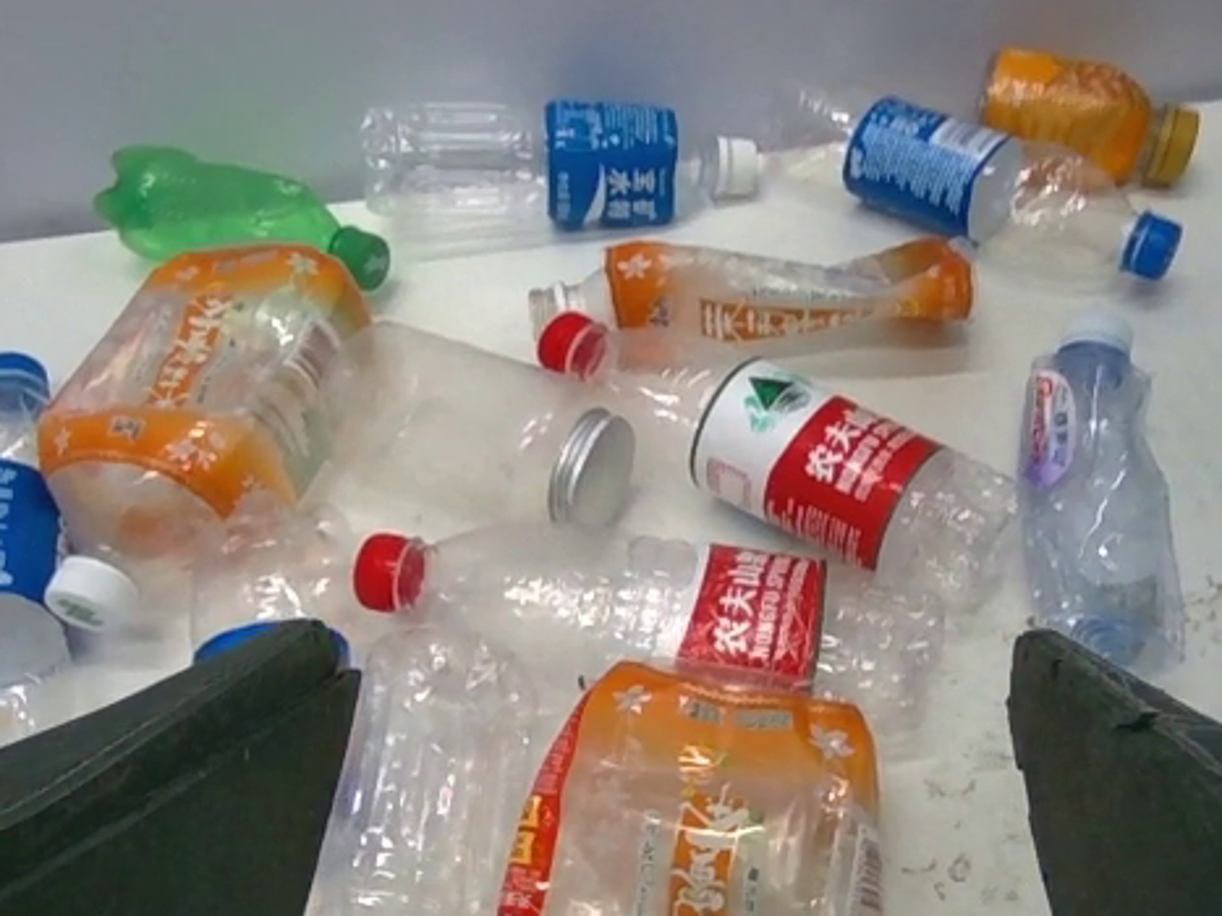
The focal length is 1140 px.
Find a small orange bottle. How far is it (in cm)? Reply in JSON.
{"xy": [1061, 100], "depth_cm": 59.5}
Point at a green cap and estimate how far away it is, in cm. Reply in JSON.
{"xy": [359, 249], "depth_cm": 57.9}
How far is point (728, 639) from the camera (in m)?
0.408
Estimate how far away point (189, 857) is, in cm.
10.5
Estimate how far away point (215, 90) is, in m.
0.600
